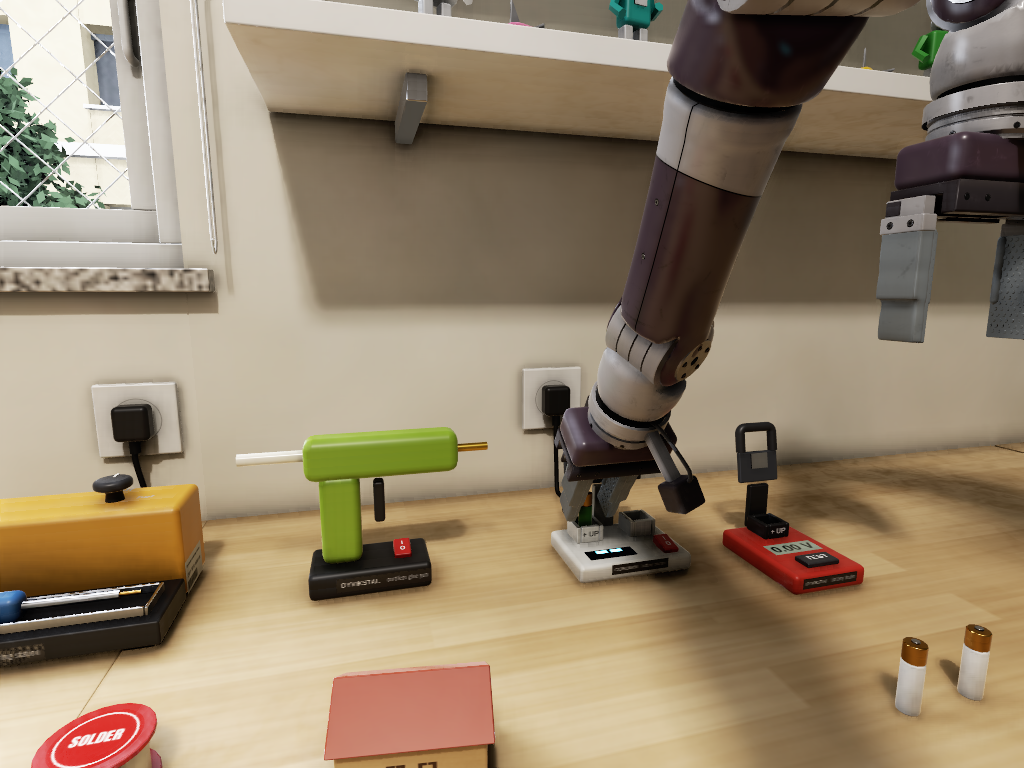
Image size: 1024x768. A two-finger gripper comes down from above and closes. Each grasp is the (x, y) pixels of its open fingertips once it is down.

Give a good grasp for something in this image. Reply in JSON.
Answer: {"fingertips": [[940, 658], [1008, 681]]}

